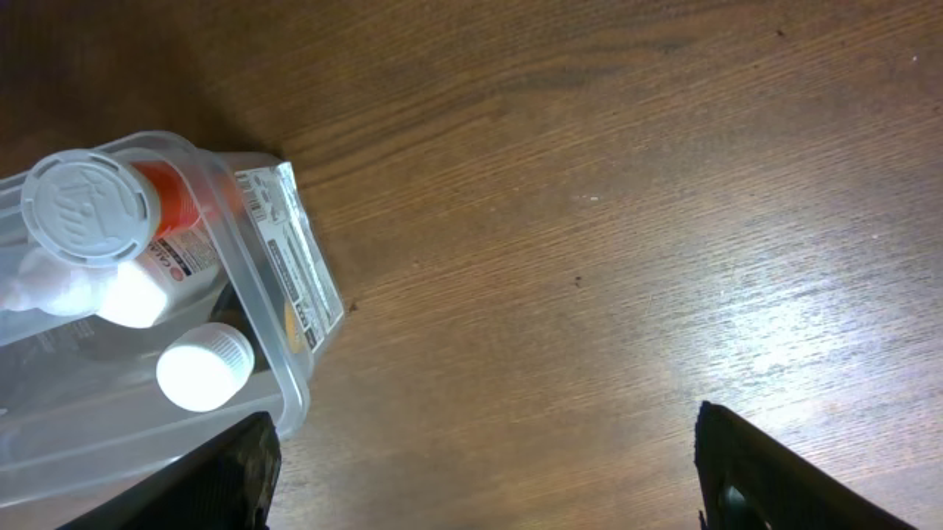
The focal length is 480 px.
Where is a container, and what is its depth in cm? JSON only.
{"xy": [93, 427], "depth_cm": 28.0}
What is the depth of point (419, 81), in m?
0.253
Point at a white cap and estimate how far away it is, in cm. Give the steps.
Location: (208, 361)
Endpoints: (179, 340), (233, 394)
Size in pixels = √((233 − 179)² + (394 − 340)²) = 76 px
Real size ≈ 2.8 cm
Distance = focal length × real size ÷ size in pixels = 480 × 2.8 ÷ 76 = 17.7 cm
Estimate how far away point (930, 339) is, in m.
0.270
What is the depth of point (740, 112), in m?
0.246
